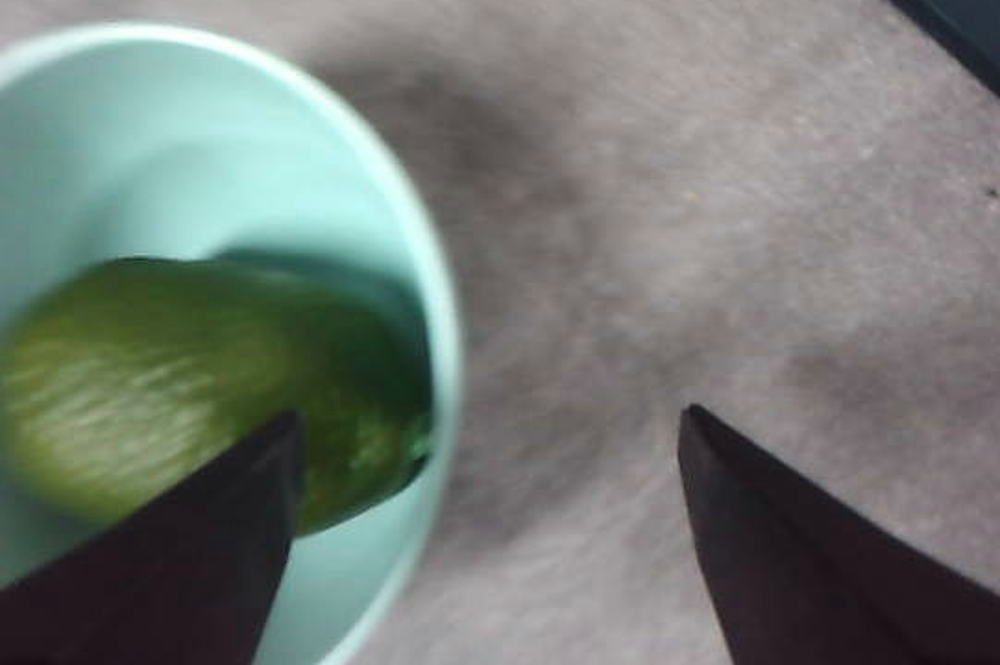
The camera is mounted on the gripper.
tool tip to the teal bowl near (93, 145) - 0.10 metres.
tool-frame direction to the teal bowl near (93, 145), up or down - Up.
